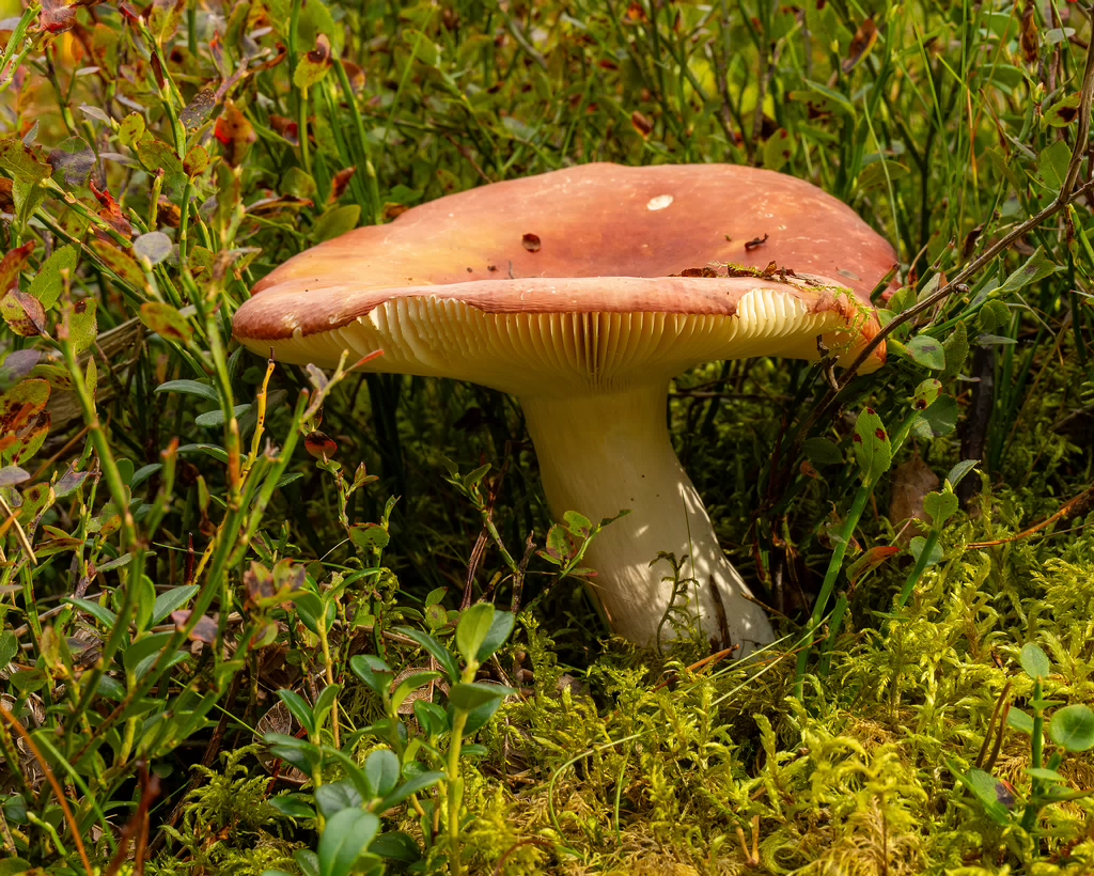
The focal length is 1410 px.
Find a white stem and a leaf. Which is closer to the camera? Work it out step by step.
White stem: pixel (658, 518), depth ≈ 25.0 cm
Leaf: pixel (872, 446), depth ≈ 20.6 cm
Compare the depths: 20.6 < 25.0
Closer: leaf
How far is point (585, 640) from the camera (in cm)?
25.7
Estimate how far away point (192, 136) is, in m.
0.216
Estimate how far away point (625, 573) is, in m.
0.247
